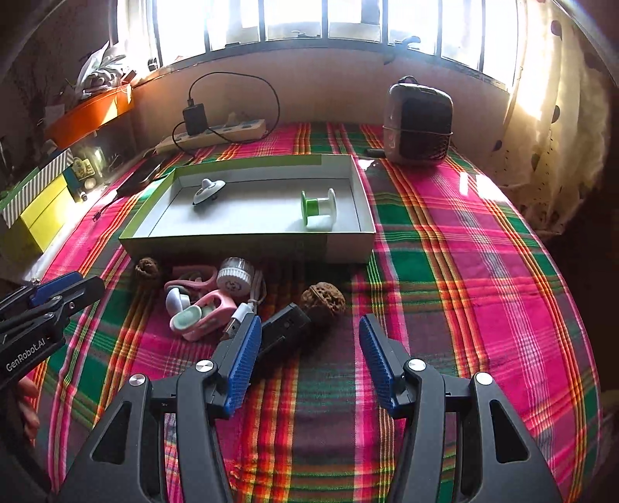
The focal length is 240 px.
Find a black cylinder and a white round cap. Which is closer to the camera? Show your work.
Black cylinder: pixel (284, 329), depth ≈ 14.0 cm
White round cap: pixel (235, 271), depth ≈ 16.3 cm
Compare the depths: 14.0 < 16.3
Closer: black cylinder
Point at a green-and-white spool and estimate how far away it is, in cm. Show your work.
Position in the image: (318, 206)
Edge pixels: (301, 208), (336, 205)
Span in the image = √((336 - 301)² + (208 - 205)²) = 35 px
True span ≈ 3.2 cm
Distance = focal length × true span / span in the image = 240 × 3.2 / 35 = 21.9 cm
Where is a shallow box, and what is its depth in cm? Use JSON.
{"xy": [247, 247], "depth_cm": 18.5}
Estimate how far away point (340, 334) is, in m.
0.16
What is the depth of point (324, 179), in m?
0.29
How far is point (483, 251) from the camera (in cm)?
20.6
